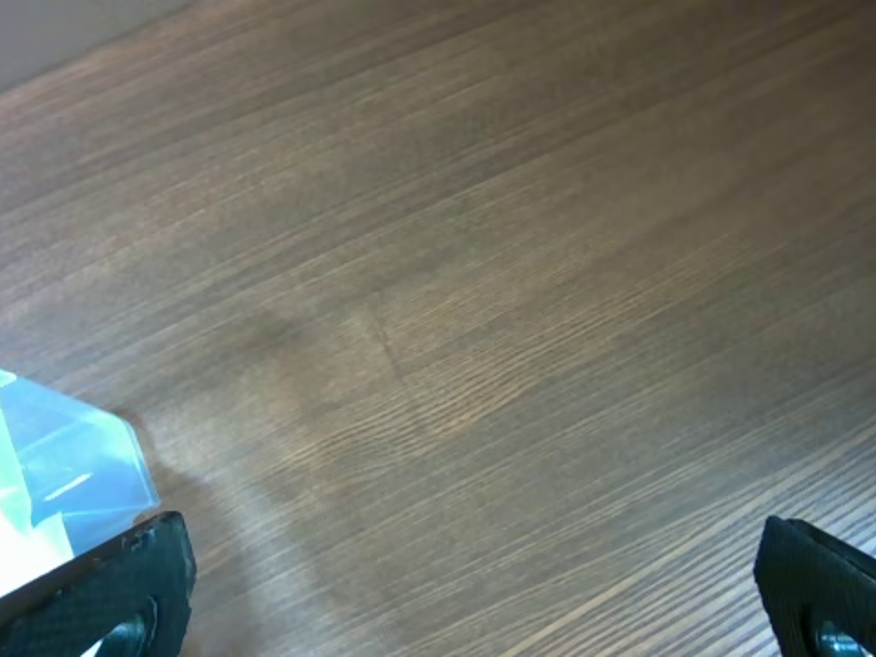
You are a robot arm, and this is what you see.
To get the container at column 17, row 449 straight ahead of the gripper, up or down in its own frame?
Down.
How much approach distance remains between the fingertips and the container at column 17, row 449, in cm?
14.2 centimeters.
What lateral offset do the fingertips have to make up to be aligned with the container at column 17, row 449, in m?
Left 0.212 meters.
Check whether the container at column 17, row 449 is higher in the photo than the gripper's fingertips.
Yes.
